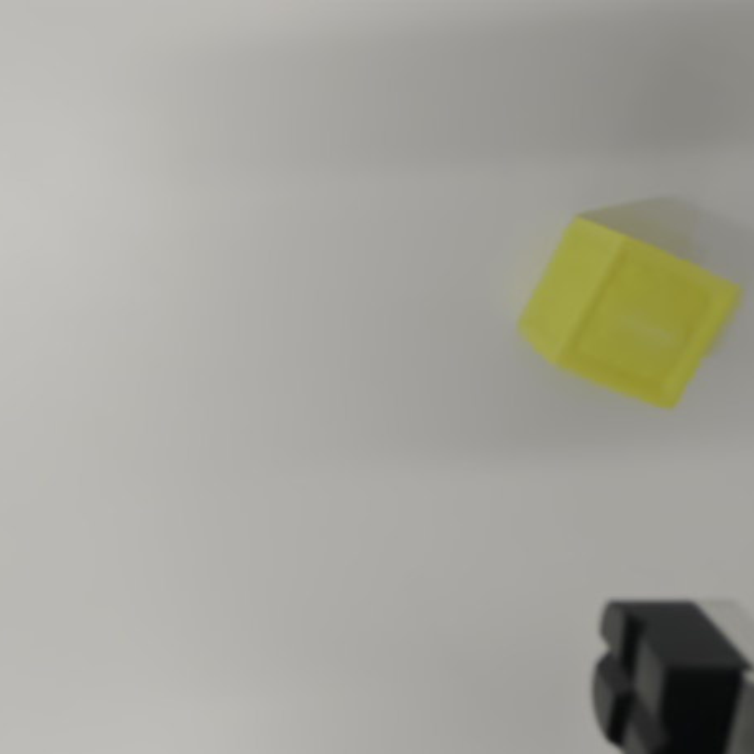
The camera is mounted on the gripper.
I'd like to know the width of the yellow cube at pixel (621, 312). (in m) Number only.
0.07
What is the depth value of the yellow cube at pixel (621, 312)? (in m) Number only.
0.32
